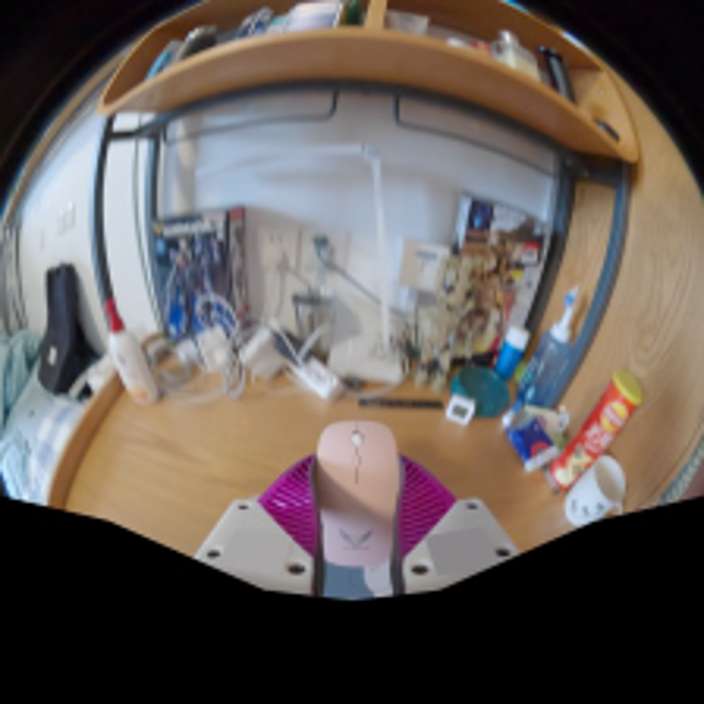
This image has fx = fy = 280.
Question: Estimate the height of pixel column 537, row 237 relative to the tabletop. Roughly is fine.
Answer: 33 centimetres

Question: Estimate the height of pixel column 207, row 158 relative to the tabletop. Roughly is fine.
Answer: 43 centimetres

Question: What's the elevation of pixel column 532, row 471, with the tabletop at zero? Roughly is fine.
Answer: 0 centimetres

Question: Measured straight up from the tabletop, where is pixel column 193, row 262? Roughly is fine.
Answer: 21 centimetres

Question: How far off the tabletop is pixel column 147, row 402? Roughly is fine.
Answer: 0 centimetres

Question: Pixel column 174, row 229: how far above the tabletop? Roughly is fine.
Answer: 28 centimetres

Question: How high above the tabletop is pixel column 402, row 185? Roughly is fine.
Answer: 36 centimetres

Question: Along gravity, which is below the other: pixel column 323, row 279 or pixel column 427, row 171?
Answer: Pixel column 323, row 279

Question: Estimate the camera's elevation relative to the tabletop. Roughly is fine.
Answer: 35 centimetres

